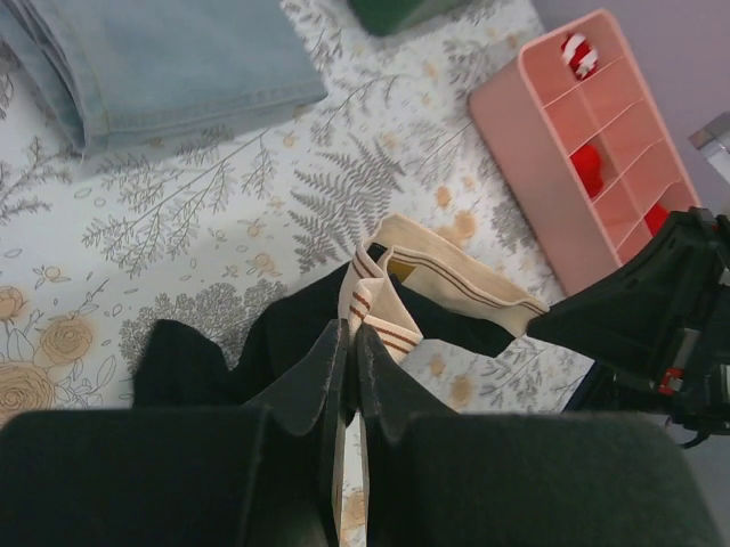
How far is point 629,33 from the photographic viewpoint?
1.946ft

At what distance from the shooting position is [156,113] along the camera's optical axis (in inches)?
10.93

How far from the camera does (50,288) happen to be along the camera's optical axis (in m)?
0.28

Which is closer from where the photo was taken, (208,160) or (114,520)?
(114,520)

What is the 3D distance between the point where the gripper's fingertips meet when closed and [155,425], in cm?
11.7

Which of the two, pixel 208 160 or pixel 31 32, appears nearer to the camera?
pixel 31 32

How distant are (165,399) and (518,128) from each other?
1.369 feet

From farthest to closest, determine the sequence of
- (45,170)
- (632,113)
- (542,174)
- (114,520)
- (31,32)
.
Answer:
(632,113), (542,174), (45,170), (31,32), (114,520)

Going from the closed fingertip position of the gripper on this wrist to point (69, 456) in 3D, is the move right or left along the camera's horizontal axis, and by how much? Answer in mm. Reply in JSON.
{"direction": "left", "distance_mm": 19}

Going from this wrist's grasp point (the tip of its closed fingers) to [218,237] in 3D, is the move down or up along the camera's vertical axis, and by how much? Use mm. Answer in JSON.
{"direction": "up", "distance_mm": 48}

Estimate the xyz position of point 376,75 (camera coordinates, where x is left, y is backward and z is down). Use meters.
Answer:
(-0.021, -0.446, -0.202)

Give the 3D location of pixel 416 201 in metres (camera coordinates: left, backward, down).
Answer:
(-0.060, -0.445, -0.076)

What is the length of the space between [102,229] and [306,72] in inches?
7.77

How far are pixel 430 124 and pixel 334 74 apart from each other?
0.12 meters

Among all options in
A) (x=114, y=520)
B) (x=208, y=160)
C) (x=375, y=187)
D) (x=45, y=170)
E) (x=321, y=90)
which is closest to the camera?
(x=114, y=520)

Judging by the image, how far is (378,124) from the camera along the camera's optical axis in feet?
1.43

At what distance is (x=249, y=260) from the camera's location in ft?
1.14

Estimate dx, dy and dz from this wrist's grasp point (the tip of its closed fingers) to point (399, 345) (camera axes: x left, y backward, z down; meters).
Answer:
(-0.018, -0.020, 0.008)

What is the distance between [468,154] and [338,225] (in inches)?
7.74

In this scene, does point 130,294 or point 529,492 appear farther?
point 130,294

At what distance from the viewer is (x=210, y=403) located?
29.9 cm

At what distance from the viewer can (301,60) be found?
362 mm

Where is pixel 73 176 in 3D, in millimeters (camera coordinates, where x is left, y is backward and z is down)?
(188, -294, -68)

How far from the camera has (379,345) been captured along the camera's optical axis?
11.8 centimetres

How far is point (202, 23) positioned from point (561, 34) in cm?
39.0

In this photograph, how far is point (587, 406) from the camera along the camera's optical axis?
0.53 metres

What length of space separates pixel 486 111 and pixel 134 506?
1.723 feet
